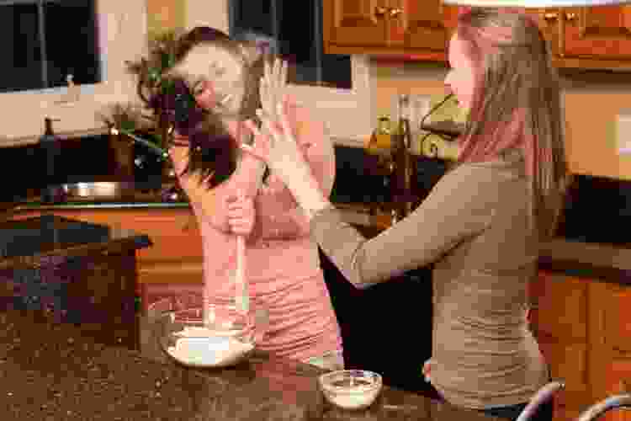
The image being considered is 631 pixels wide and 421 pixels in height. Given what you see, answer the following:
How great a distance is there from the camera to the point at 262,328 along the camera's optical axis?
2.68 meters

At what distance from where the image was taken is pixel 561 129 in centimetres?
252

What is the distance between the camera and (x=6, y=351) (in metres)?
2.60

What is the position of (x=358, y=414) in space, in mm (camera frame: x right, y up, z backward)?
(75, -353, -2320)

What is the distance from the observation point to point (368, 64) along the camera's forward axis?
5.31m

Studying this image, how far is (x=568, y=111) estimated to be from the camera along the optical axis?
14.9 feet

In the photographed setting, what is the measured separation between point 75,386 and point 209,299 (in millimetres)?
816

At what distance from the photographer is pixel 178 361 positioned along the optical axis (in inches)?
102

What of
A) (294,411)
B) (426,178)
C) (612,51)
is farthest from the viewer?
(426,178)

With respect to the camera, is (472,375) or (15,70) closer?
(472,375)

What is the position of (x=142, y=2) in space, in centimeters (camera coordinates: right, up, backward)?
(-78, 94, -604)

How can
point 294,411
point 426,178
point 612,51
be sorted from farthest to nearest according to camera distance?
point 426,178 > point 612,51 > point 294,411

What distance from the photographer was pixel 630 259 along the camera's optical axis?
12.9 feet

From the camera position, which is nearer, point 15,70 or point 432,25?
point 432,25

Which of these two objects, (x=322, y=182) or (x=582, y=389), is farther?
(x=582, y=389)

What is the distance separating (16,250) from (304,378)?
34.0 inches

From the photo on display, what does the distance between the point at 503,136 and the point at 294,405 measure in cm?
62

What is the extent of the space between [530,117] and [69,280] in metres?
1.17

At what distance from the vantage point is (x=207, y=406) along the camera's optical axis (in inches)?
90.1

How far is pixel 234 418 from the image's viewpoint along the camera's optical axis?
221 cm

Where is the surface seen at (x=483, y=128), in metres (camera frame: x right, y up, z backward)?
(0.31, 0.15, -2.46)

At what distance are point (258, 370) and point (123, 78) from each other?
3.62 m

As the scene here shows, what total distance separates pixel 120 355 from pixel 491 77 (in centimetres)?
87
